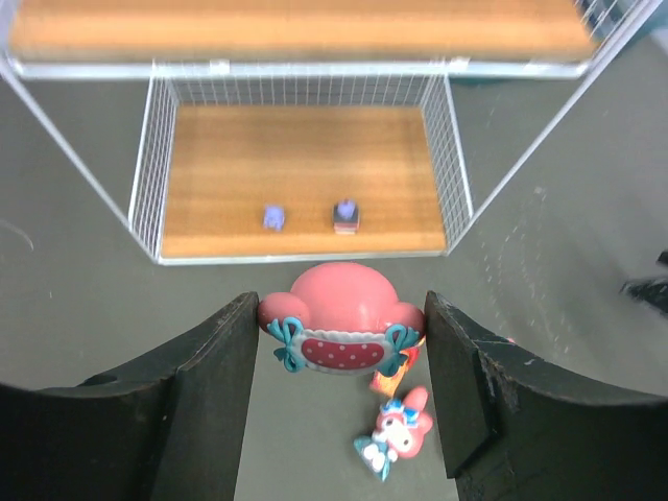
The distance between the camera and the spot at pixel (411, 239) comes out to 42.9 centimeters.
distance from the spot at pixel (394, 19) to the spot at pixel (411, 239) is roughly 24.9 centimeters
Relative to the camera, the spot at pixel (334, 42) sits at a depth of 20.0 centimeters.
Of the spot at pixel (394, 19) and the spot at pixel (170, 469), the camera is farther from the spot at pixel (394, 19).
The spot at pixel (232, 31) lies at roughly 19.8 centimeters from the camera.
